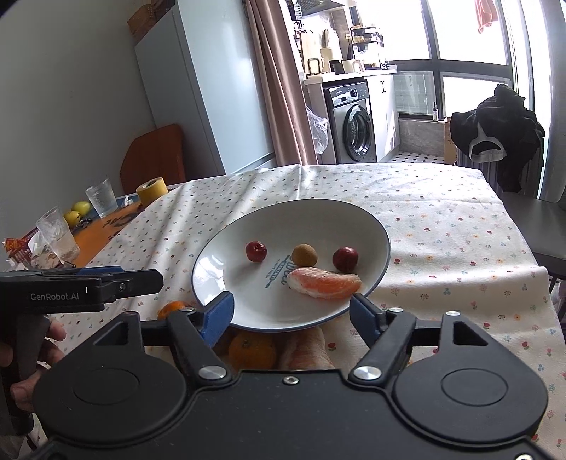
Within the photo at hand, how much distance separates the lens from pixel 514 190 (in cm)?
82.4

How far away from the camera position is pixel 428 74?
2.058 m

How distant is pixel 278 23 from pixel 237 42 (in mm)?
259

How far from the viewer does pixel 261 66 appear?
1093 mm

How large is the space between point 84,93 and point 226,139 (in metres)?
0.861

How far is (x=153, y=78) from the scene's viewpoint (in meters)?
1.055

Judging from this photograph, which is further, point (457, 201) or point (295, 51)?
point (295, 51)

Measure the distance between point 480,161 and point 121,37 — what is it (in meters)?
1.921

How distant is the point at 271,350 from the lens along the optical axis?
7.42 inches

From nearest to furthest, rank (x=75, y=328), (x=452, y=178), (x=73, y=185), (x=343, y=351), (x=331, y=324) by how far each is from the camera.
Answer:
1. (x=343, y=351)
2. (x=331, y=324)
3. (x=75, y=328)
4. (x=452, y=178)
5. (x=73, y=185)

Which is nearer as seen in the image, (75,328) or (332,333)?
(332,333)

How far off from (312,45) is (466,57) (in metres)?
1.596

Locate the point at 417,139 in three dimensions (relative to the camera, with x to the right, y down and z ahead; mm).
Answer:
(1337, -982, 2422)

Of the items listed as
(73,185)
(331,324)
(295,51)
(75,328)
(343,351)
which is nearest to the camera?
(343,351)

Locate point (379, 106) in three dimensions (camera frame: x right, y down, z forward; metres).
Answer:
(0.787, -1.123, 2.057)

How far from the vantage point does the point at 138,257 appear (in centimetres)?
39.4

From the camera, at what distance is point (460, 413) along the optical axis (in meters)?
0.036

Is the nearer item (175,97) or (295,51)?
(175,97)

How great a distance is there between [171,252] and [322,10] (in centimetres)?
259.4

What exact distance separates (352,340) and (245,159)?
43.66 inches

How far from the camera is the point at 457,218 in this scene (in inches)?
11.94

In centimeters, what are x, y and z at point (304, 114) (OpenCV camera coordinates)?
(7.7, -62.9, 130.0)

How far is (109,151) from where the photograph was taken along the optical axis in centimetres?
112.1
